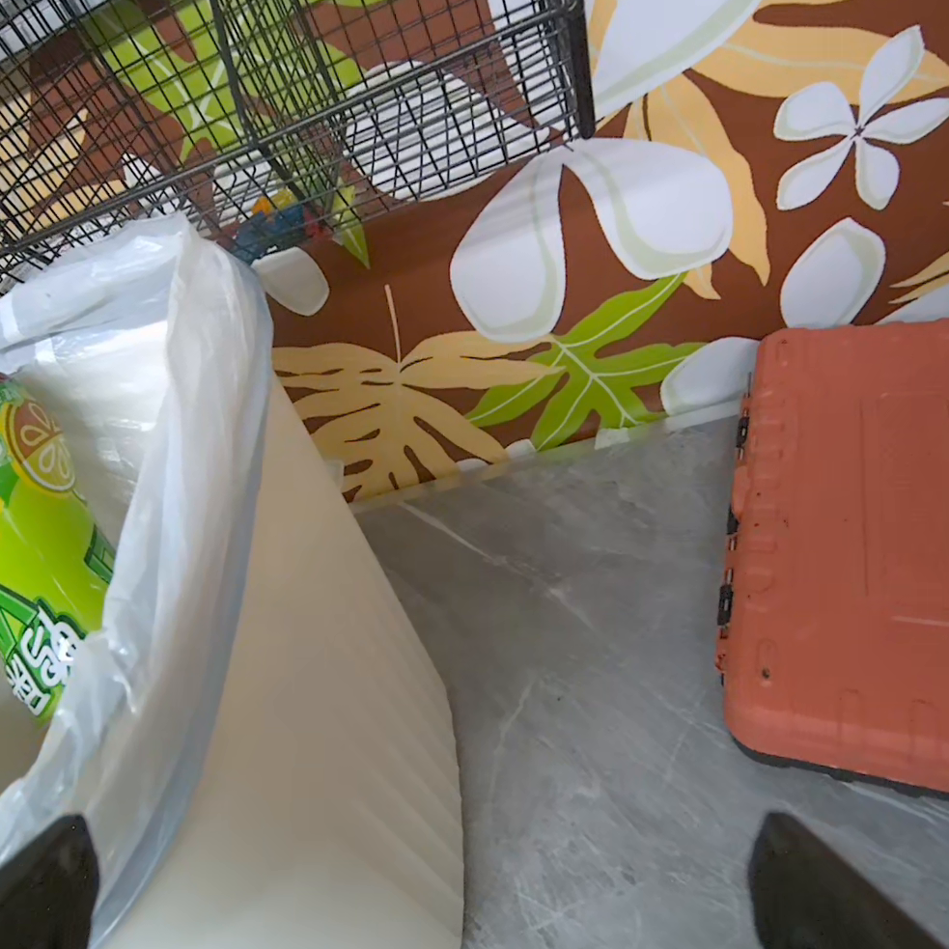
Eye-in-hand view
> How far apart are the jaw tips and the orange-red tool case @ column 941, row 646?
30.9 centimetres
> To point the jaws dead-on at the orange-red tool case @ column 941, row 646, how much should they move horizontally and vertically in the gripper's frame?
23.6 centimetres to the right and 10.5 centimetres down
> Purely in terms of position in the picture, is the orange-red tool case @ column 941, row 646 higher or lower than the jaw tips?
higher
